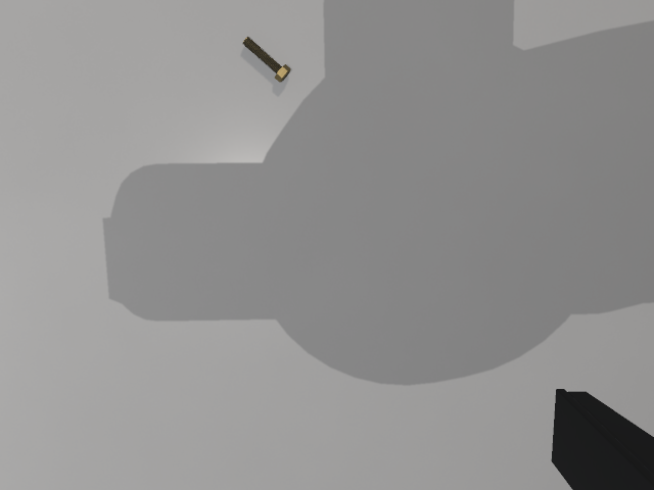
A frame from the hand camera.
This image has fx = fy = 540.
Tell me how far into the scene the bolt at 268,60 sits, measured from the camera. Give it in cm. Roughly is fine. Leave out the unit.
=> 17
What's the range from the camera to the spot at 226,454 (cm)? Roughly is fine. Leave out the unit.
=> 19
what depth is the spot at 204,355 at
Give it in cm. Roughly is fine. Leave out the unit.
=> 18
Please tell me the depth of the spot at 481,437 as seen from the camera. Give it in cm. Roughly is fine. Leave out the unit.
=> 19
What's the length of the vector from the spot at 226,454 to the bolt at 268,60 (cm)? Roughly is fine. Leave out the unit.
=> 13
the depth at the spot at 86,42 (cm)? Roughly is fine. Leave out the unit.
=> 17
